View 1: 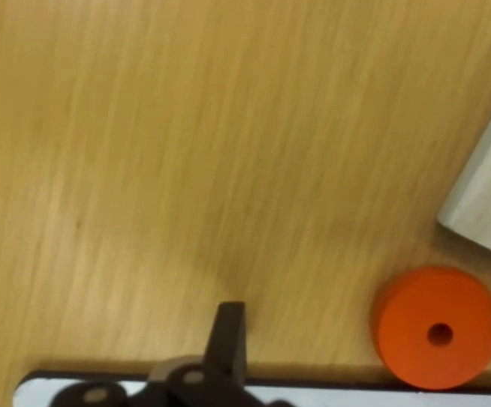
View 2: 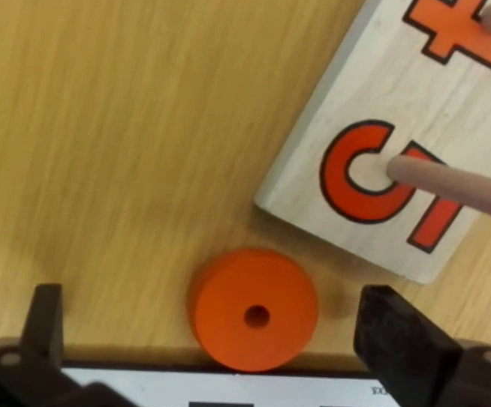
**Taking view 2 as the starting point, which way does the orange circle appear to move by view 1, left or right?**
right

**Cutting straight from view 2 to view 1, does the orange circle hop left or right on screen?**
right

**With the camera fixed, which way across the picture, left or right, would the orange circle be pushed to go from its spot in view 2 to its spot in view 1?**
right

